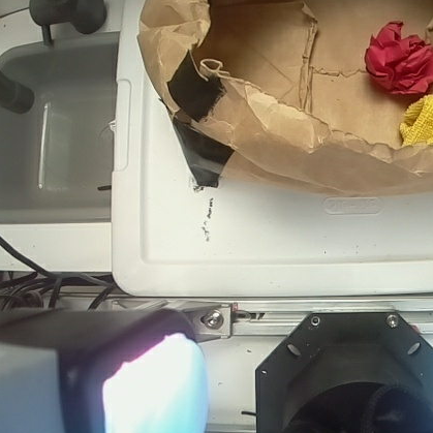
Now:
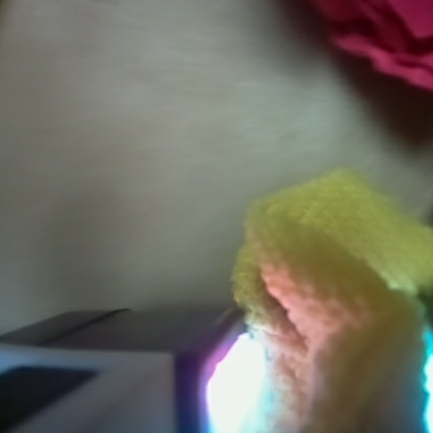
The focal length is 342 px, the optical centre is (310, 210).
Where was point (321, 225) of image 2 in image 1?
[397, 132]
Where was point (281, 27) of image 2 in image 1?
[374, 95]
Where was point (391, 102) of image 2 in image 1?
[402, 102]
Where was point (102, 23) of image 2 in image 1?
[336, 105]
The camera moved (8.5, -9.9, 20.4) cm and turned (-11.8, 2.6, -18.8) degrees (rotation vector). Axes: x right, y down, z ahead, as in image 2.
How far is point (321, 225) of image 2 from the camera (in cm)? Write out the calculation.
Same point in image 1: (397, 132)
Lens distortion: small
Corrected for the turn = (397, 132) rotated by (11.8, -2.6, 18.8) degrees = (419, 88)
Parallax in y = 88 - 225 = -137 px
Pixels from centre = 88 - 210 = -122 px
Depth = (focal length * move down - pixels from centre * move ahead) / parallax = (342 * (-9.9) - (-122) * 20.4) / (-137) = (-3385.8 - (-2488.8)) / (-137) = -897 / (-137) = 6.5 cm
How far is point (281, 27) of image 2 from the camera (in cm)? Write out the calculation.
Same point in image 1: (374, 95)
Lens distortion: too large to triangulate
Estimated depth ≈ 6.1 cm
